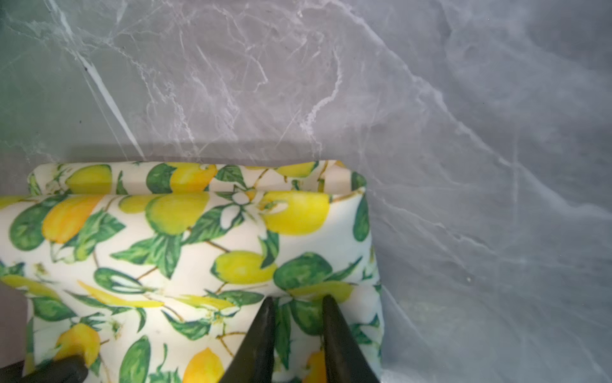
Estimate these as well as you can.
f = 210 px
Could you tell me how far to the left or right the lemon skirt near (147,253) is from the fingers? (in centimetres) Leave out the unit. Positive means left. +6
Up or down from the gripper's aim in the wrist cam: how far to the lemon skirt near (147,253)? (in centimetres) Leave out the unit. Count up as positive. +3
